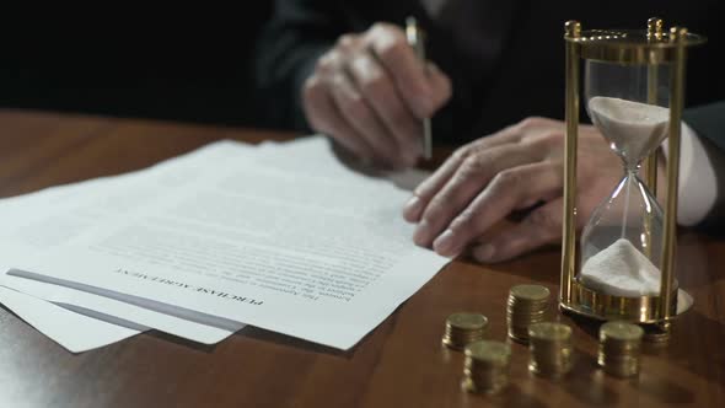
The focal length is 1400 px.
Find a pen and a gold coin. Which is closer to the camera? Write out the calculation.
Pen: pixel (420, 53), depth ≈ 111.6 cm
Gold coin: pixel (621, 332), depth ≈ 69.9 cm
Comparison: 69.9 < 111.6
Closer to the camera: gold coin
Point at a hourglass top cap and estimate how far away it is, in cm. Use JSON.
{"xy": [632, 42], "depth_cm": 71.0}
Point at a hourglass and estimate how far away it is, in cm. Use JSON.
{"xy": [632, 205], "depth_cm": 76.0}
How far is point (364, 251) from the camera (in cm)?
86.1
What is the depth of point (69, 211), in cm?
94.5
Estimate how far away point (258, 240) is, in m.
0.88
